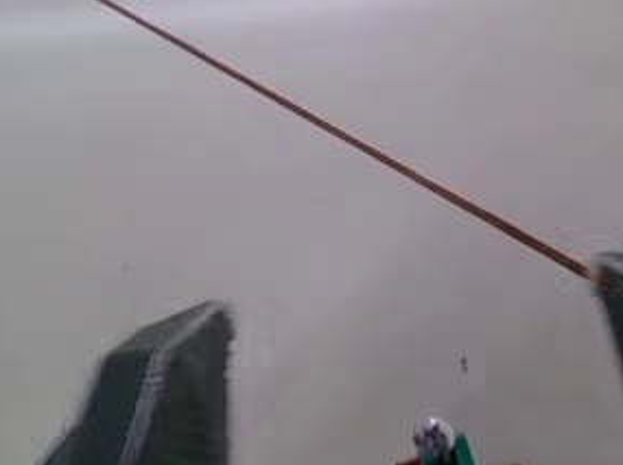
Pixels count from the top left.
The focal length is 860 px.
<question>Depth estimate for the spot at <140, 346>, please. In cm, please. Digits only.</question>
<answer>8.5</answer>
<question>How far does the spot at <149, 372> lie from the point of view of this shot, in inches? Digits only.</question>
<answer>3.1</answer>
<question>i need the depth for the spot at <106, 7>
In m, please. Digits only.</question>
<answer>0.268</answer>
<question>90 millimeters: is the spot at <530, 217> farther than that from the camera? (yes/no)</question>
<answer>yes</answer>
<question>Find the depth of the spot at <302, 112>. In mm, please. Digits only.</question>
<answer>222</answer>
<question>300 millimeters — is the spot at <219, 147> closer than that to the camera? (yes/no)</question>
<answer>yes</answer>
